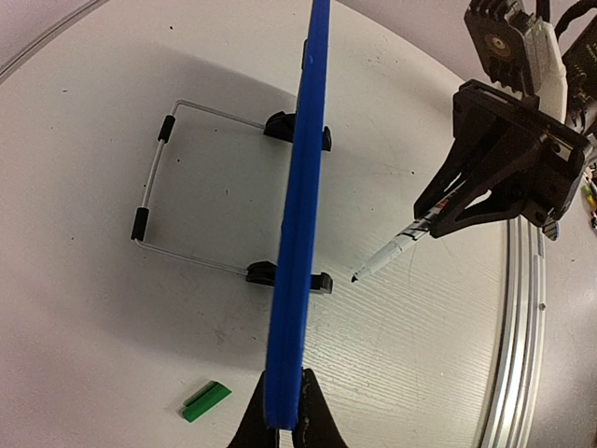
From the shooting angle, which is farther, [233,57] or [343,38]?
[343,38]

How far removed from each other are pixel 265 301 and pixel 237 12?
1.359ft

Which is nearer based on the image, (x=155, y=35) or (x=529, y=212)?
(x=529, y=212)

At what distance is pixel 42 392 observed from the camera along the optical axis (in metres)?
0.172

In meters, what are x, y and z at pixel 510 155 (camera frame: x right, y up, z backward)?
(0.122, 0.035, -0.145)

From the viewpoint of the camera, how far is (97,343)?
0.672 feet

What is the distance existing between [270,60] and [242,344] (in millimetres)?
341

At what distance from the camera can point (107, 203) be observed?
9.86 inches

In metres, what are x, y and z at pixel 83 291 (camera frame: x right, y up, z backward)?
(-0.169, -0.060, -0.216)

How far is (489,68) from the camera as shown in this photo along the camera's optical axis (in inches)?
5.31

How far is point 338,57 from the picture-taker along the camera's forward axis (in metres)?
0.430

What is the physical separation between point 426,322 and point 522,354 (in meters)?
0.177

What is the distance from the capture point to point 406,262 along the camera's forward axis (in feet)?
1.058

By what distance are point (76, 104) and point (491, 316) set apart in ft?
1.797

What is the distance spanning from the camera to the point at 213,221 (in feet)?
0.904

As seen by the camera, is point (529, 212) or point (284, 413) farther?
point (529, 212)

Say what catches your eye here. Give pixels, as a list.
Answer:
- wire stand (154, 178)

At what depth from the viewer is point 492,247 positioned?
0.379 m
